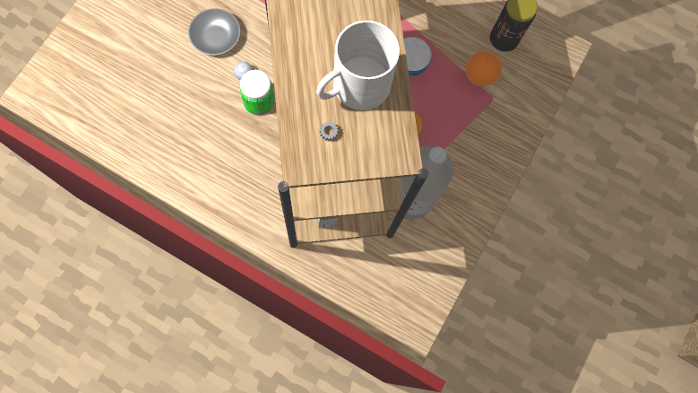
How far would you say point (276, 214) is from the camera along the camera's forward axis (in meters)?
1.429

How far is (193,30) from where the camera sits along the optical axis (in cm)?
151.0

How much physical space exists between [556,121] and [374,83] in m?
1.467

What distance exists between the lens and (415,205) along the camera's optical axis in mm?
1325

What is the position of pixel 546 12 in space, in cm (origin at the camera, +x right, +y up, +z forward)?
(69.0, 64.5, 232.8)

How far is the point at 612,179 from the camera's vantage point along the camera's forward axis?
2183 mm

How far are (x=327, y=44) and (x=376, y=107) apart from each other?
128 millimetres

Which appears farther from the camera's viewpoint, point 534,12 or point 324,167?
point 534,12

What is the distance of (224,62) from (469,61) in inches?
21.85

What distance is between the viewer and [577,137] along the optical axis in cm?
221.4

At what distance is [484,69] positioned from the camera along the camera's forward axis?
1.462 meters

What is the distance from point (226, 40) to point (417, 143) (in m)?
0.709

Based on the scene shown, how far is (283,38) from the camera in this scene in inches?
40.60

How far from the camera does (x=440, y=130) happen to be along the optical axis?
1.495 meters

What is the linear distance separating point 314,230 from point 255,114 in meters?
0.294

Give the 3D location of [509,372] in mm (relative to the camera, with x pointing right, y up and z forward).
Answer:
(484, -531, 2009)

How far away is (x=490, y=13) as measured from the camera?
1578 millimetres

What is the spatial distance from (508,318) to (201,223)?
1.075 meters

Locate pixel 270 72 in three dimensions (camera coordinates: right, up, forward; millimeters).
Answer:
(-181, 284, 1513)
